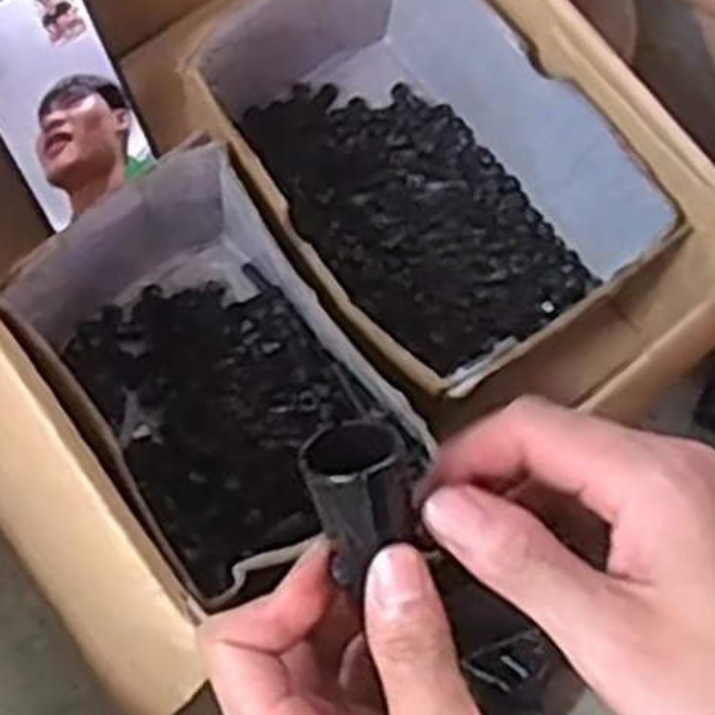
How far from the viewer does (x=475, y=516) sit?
0.344 m

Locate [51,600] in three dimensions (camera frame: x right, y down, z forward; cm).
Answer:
(-14.4, 11.4, 54.1)

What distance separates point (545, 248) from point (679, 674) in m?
0.328

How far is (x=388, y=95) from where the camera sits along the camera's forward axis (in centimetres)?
65.3

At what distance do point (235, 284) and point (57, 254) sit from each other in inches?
5.07

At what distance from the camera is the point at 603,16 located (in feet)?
2.137

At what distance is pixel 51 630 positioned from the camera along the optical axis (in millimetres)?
551

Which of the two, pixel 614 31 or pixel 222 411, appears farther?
pixel 614 31

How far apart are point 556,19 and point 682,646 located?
320 millimetres

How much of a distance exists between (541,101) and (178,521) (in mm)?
268

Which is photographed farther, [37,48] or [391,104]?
[391,104]

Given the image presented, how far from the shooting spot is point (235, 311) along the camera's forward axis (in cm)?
59.5

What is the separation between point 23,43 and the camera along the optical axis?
1.731 ft

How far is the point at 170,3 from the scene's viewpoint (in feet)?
2.118

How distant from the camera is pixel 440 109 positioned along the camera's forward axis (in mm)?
639

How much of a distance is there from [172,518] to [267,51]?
0.237m

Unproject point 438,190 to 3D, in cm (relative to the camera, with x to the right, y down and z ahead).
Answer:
(4.3, -9.0, 62.9)

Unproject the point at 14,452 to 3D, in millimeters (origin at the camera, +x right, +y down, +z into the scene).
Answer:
(-146, 40, 487)

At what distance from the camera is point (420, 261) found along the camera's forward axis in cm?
61.3

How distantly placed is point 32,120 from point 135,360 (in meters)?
0.130
